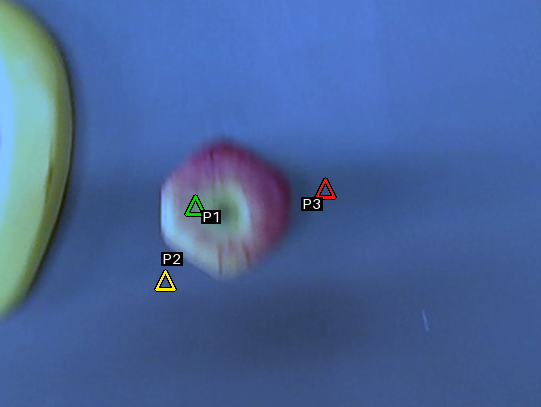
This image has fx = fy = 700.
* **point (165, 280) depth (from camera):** 415 mm
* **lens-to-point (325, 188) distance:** 404 mm
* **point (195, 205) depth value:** 364 mm
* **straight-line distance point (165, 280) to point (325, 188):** 109 mm
